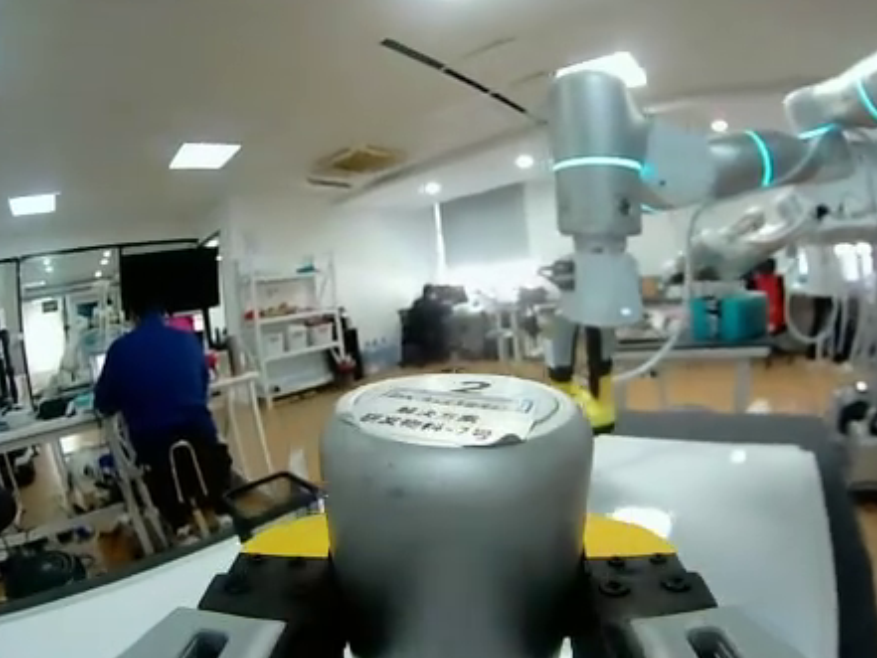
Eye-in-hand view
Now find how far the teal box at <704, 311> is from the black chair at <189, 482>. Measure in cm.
Around 209.1 centimeters
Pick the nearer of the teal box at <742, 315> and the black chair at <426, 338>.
The teal box
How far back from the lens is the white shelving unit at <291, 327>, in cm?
Around 473.6 centimeters
